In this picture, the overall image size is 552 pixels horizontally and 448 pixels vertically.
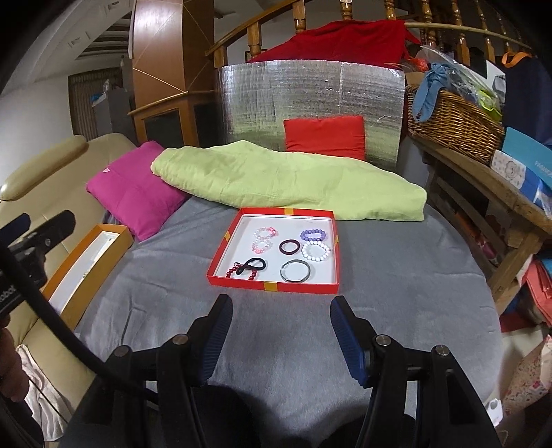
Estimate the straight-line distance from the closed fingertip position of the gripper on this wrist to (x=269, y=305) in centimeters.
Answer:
26.7

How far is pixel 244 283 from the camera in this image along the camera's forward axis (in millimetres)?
406

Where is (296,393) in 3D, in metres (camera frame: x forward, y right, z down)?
(0.261, 0.025, 0.226)

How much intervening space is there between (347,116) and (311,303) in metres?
0.953

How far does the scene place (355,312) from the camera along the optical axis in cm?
35.7

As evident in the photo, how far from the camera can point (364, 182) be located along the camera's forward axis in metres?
0.606

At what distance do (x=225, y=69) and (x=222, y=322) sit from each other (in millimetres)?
1246

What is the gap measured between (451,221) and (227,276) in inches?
45.72

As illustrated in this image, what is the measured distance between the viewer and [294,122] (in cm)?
96.7

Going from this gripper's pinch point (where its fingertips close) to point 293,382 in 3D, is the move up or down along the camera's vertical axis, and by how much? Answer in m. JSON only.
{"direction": "down", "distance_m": 0.177}

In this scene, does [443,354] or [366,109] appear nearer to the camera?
[443,354]

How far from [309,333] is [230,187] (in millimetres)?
457

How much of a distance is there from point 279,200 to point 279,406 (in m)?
0.517

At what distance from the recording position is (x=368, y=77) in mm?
735

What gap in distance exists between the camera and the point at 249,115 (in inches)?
40.00

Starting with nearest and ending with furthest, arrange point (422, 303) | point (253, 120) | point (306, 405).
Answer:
1. point (306, 405)
2. point (422, 303)
3. point (253, 120)

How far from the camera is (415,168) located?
987 mm

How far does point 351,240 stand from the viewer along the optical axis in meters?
0.524

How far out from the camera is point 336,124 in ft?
2.978

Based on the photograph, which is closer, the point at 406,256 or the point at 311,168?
the point at 406,256

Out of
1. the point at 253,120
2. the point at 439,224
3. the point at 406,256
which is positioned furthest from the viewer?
the point at 253,120

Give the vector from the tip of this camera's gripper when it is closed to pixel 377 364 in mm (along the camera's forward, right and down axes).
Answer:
(-64, 36, 10)

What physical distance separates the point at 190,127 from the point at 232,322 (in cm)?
98.3

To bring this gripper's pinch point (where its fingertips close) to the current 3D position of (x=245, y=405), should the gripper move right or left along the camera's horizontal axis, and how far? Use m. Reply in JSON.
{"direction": "left", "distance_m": 0.053}

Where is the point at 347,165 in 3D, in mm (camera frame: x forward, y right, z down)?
(697, 244, -279)

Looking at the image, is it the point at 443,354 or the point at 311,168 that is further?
the point at 311,168

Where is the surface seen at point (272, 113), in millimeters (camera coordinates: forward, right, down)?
(988, -38, -696)
